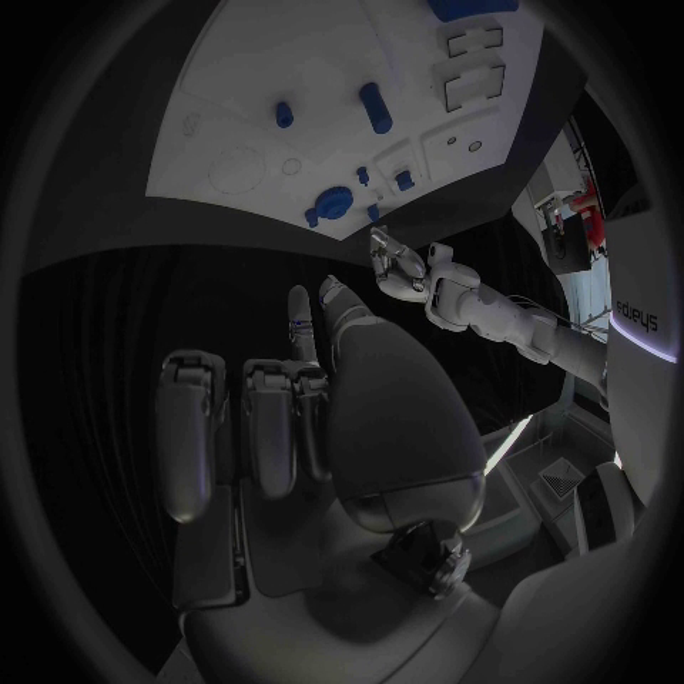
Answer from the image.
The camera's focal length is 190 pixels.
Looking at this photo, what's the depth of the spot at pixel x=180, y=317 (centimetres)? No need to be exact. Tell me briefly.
From the viewpoint of this photo, the spot at pixel x=180, y=317 is 63 centimetres away.

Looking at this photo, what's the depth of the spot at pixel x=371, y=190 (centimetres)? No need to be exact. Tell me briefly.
From the viewpoint of this photo, the spot at pixel x=371, y=190 is 28 centimetres away.

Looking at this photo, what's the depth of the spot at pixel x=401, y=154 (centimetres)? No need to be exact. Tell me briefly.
From the viewpoint of this photo, the spot at pixel x=401, y=154 is 20 centimetres away.

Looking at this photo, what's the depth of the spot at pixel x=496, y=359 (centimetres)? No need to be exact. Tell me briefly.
From the viewpoint of this photo, the spot at pixel x=496, y=359 is 94 centimetres away.

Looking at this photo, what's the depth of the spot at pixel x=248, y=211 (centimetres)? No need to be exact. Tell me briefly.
From the viewpoint of this photo, the spot at pixel x=248, y=211 is 23 centimetres away.

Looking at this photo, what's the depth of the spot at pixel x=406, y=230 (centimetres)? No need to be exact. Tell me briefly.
From the viewpoint of this photo, the spot at pixel x=406, y=230 is 51 centimetres away.

